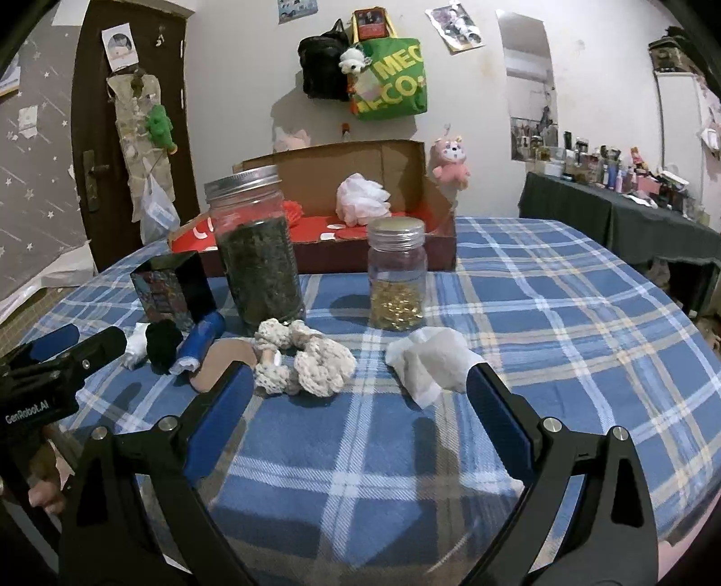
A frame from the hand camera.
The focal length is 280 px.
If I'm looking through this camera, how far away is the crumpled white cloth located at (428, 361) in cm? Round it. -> around 15 centimeters
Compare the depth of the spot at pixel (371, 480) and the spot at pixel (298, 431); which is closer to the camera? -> the spot at pixel (371, 480)
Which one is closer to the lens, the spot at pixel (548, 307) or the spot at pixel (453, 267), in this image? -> the spot at pixel (548, 307)
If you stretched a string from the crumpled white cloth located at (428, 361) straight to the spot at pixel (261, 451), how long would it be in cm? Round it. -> around 11 centimeters
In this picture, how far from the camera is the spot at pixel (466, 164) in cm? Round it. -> around 119 centimeters
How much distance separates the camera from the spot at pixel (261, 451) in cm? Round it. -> around 12 centimeters
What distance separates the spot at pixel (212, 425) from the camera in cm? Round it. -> around 7 centimeters
